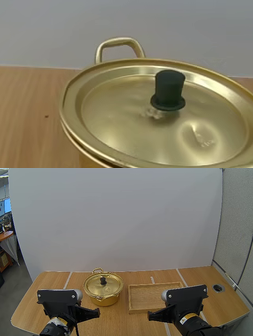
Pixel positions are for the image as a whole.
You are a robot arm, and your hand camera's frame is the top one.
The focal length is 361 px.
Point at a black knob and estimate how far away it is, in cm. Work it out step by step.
Position in the image: (168, 90)
Endpoints: (167, 111), (168, 70)
Apparent span = √((168 - 167)² + (111 - 70)²) = 41 px
True span ≈ 3.2 cm
Depth = focal length × true span / apparent span = 361 × 3.2 / 41 = 28.2 cm
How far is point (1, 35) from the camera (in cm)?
46.6
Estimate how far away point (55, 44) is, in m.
0.475
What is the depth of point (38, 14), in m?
0.453
